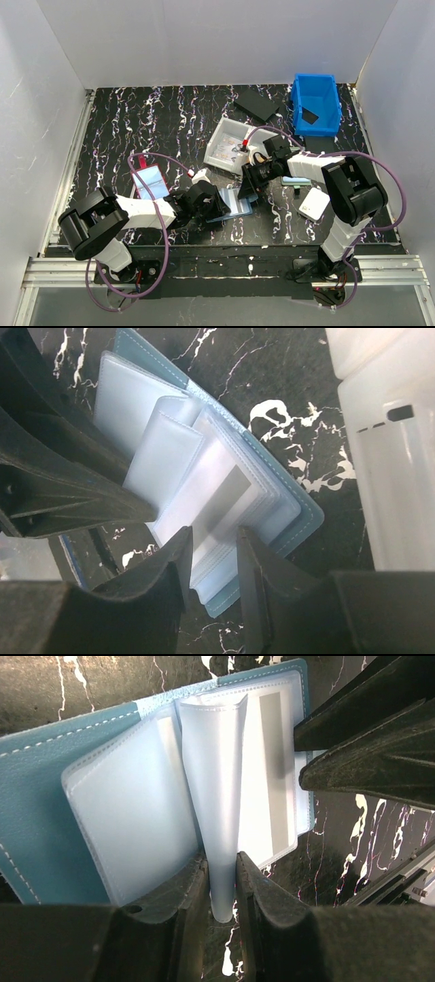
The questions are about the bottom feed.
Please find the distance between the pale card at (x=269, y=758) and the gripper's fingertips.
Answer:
Estimated at 2.2 inches.
